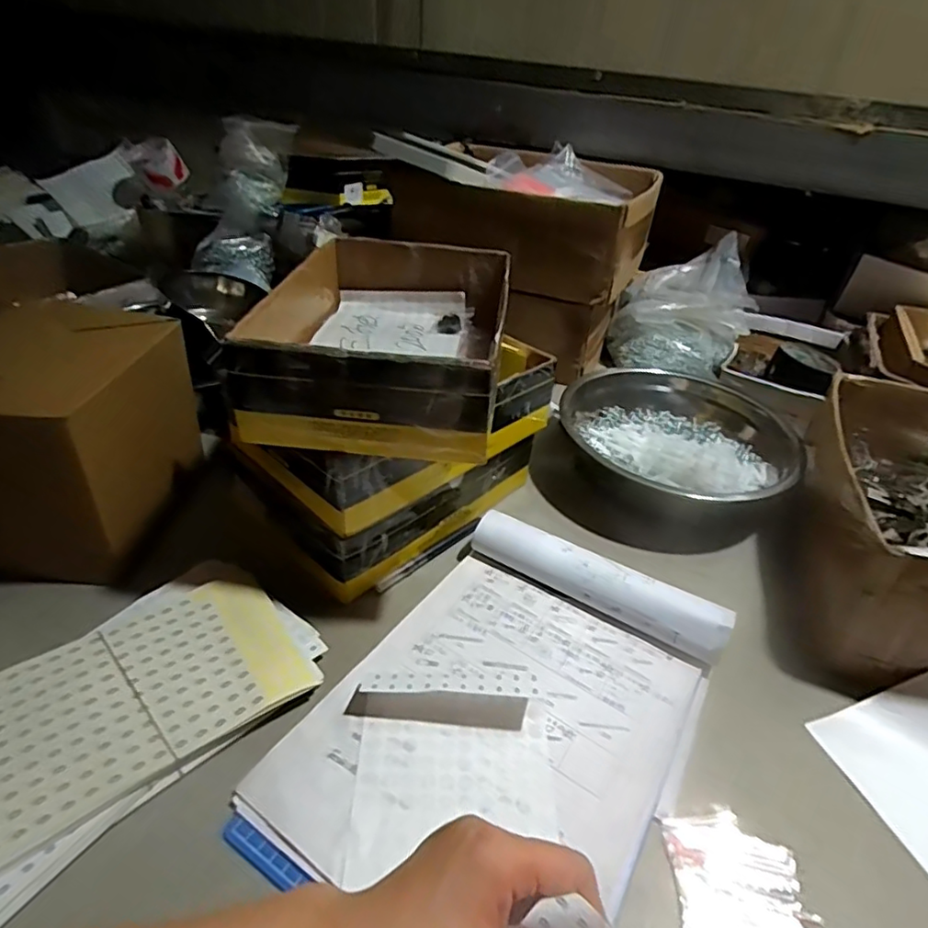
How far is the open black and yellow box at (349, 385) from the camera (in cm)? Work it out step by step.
Endpoints: (222, 349), (499, 349)
Physical size ≈ 22.3 cm
Size in the image = 499 − 222 = 277 px
Focal length ≈ 590 px
Depth = focal length × physical size / size in the image = 590 × 22.3 / 277 = 47.5 cm
